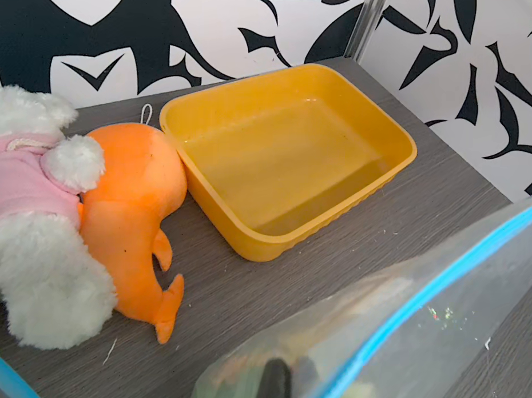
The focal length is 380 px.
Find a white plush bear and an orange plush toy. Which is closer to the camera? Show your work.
White plush bear: at (1, 217), depth ≈ 31.8 cm
Orange plush toy: at (133, 202), depth ≈ 38.6 cm
Depths: 31.8 < 38.6
Closer to the camera: white plush bear
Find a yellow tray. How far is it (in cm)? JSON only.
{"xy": [281, 157], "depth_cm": 59.5}
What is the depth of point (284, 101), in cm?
67.3
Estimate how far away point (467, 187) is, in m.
0.696
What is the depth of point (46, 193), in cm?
34.4
